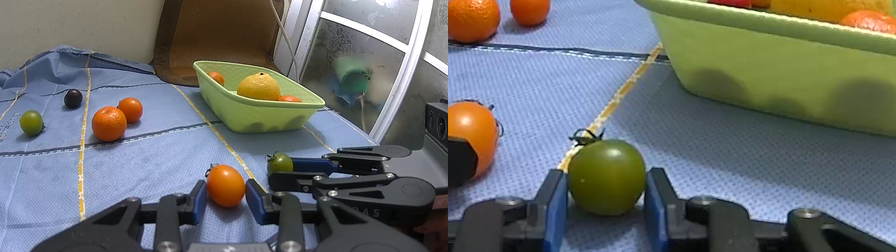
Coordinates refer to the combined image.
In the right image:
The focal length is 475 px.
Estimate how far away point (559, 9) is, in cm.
34.5
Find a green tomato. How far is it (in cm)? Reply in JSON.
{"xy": [607, 177], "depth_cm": 14.2}
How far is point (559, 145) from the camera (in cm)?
20.4
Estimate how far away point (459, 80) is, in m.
0.263
